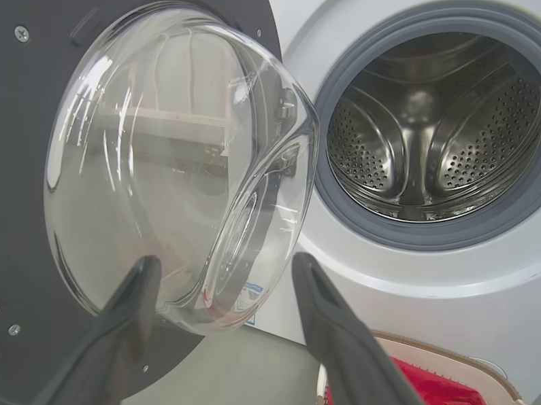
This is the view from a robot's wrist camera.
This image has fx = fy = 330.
[request] i need the depth for the surface at (60, 37)
[inches] Leave out the unit.
[reply] 6.8
[request] i need the depth for the surface at (532, 290)
[inches] Leave out the unit.
[reply] 19.7
[request] i need the depth for the surface at (29, 130)
[inches] Leave out the unit.
[reply] 6.7
[request] i need the depth for the surface at (368, 158)
[inches] Leave out the unit.
[reply] 33.2
[request] i need the depth for the surface at (156, 106)
[inches] Leave out the unit.
[reply] 8.9
[request] i need the depth for the surface at (170, 148)
[inches] Leave out the unit.
[reply] 9.2
